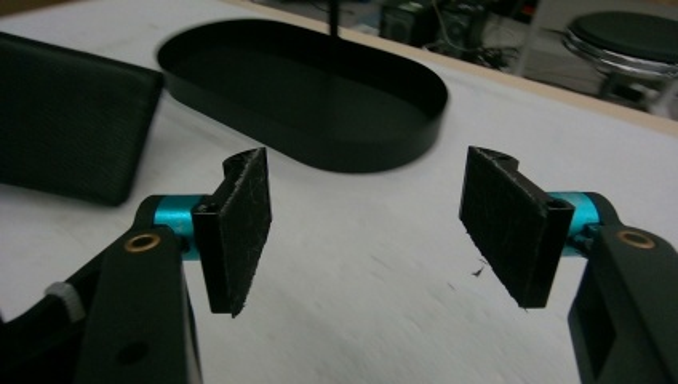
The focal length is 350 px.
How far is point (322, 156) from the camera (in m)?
0.25
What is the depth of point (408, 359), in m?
0.16
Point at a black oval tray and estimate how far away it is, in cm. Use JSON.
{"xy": [338, 101], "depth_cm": 33.0}
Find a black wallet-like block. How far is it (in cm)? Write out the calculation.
Location: (79, 98)
Endpoints: (49, 190), (82, 53)
Apparent span = √((82 − 49)² + (190 − 53)²) = 141 px
Actual span ≈ 8.8 cm
Depth = focal length × actual span ÷ apparent span = 350 × 8.8 ÷ 141 = 21.8 cm
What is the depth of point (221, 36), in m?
0.40
